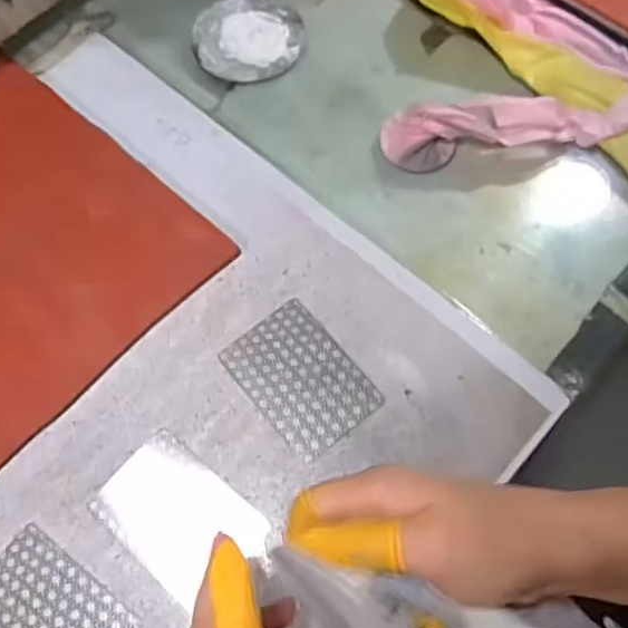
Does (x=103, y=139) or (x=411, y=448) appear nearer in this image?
(x=411, y=448)

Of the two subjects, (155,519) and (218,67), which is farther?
(218,67)

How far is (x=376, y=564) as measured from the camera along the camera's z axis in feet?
0.81

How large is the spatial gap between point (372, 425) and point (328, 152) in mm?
200

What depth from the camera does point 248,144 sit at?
1.548 feet

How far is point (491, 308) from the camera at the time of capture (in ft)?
1.41

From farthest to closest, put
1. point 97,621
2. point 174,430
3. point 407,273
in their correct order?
1. point 407,273
2. point 174,430
3. point 97,621

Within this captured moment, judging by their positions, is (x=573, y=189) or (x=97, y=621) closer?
(x=97, y=621)

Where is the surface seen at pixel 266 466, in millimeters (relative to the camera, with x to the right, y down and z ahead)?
(-28, 89, 380)

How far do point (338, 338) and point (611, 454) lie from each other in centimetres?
104.3

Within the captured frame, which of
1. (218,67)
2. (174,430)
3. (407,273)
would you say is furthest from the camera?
(218,67)

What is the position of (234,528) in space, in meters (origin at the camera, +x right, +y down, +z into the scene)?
(-0.044, 0.119, 0.362)

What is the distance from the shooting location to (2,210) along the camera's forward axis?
44.2cm

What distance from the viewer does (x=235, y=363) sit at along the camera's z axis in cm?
40.4

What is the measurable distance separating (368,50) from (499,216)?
16.8 cm

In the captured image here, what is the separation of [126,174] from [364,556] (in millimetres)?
315

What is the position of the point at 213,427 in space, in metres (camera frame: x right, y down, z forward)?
(-0.060, 0.068, 0.389)

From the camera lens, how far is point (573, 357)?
415 mm

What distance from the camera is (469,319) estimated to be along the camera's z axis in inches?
16.47

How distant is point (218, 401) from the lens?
1.296 feet

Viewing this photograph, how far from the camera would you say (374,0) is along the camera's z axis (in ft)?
1.75

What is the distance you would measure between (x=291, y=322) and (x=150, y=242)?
108 millimetres

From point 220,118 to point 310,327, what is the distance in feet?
0.57
